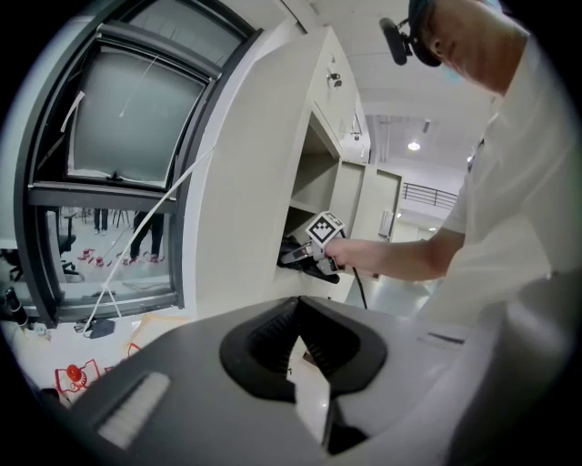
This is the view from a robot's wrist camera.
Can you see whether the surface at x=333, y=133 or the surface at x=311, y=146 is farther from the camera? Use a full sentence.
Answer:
Between the surface at x=333, y=133 and the surface at x=311, y=146, the greater distance from the camera belongs to the surface at x=311, y=146.
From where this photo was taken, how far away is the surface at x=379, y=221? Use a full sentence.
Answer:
Seen from the camera, the surface at x=379, y=221 lies at a depth of 45.4 cm.
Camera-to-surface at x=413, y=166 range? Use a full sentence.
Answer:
The range from the camera to the surface at x=413, y=166 is 438.0 cm.
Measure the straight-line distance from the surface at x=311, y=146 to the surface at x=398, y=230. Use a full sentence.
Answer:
The distance separating the surface at x=311, y=146 and the surface at x=398, y=230 is roughly 599.7 cm.
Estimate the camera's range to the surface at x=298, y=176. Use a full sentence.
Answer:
The camera sees the surface at x=298, y=176 at a depth of 57.9 cm.
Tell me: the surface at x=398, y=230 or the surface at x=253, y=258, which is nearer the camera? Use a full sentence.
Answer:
When the surface at x=398, y=230 and the surface at x=253, y=258 are compared by distance to the camera, the closer is the surface at x=253, y=258.
